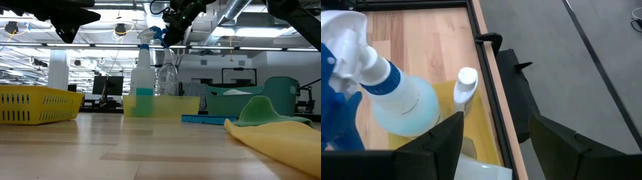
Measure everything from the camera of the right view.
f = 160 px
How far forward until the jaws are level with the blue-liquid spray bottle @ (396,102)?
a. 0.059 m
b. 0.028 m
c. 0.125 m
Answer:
a
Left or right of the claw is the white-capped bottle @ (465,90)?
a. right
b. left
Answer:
b
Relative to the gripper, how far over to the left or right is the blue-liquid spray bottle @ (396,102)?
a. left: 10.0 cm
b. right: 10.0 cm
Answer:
a
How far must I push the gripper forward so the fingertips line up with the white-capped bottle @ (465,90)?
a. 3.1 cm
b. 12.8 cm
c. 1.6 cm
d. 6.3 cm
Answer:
b
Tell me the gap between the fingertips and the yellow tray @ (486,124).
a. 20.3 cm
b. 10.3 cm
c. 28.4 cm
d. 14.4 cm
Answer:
c
